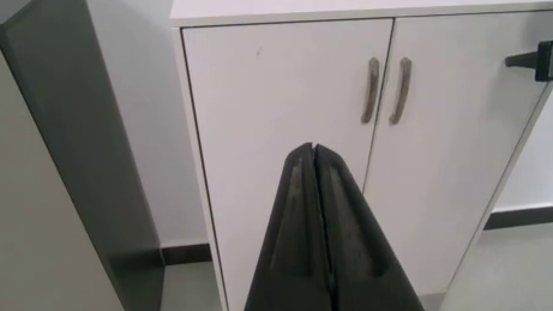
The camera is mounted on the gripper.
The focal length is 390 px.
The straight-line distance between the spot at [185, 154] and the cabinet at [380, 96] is 49.7 centimeters.
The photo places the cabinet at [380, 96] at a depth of 54.6 centimeters.
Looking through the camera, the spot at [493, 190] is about 69.5 centimeters away.
